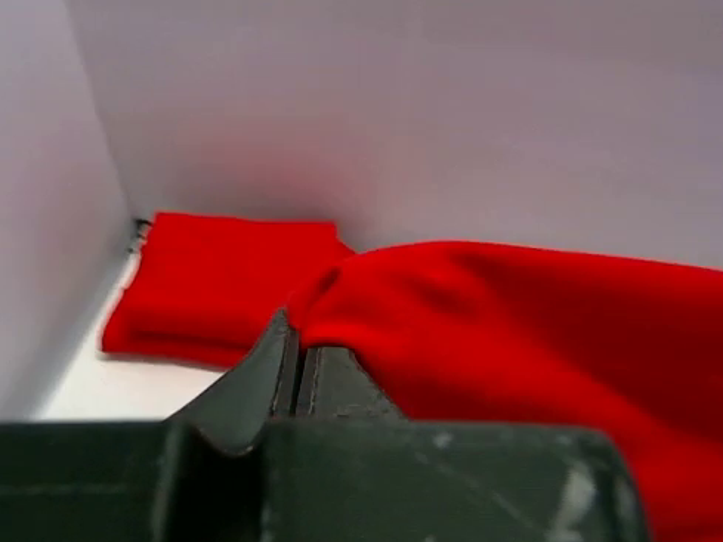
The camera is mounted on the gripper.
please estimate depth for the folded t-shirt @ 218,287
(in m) 0.662 metres
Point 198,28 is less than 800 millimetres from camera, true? yes
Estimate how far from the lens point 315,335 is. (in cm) 12.3 centimetres
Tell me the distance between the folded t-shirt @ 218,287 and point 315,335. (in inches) 22.1 inches
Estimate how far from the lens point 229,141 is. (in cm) 71.2 centimetres
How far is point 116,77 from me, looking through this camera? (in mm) 667 millimetres
